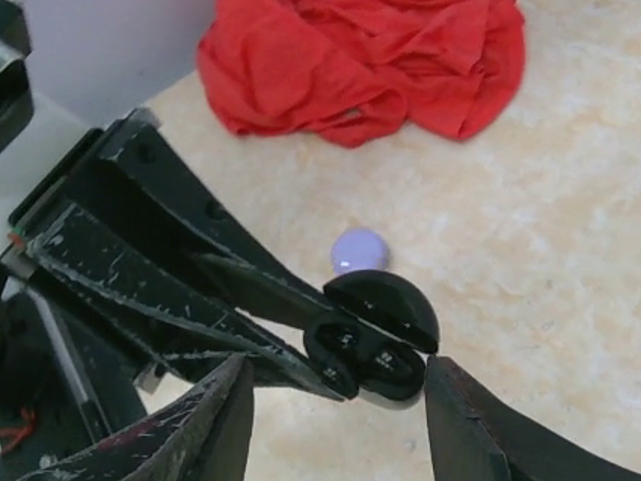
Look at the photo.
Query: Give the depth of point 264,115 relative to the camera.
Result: 62.2cm
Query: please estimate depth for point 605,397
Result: 42.0cm
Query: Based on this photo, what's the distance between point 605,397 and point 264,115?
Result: 41.5cm
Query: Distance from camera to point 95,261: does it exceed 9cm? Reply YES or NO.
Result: YES
